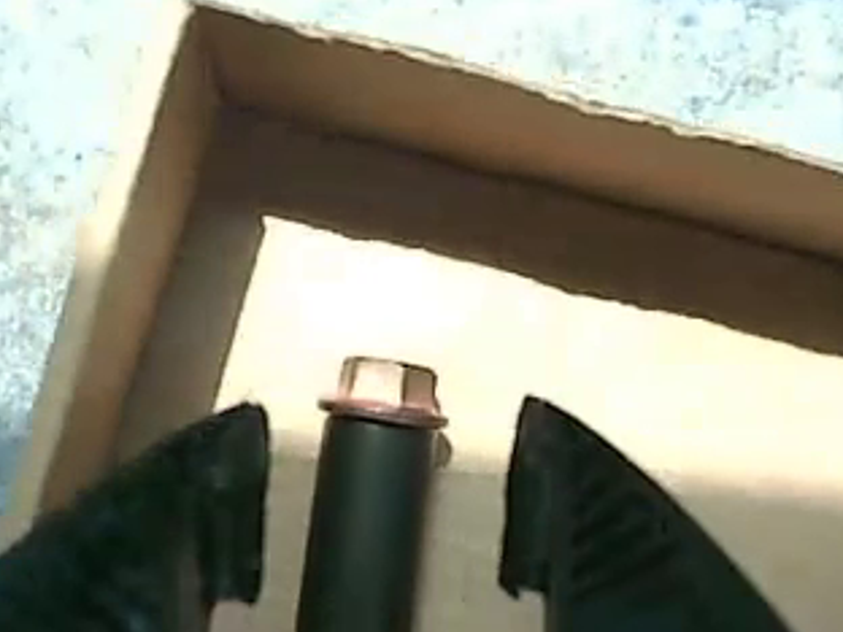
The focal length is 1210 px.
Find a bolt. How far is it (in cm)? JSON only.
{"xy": [379, 455], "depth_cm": 18.5}
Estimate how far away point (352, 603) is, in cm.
18.3
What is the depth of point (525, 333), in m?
0.207
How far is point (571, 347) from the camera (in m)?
0.208
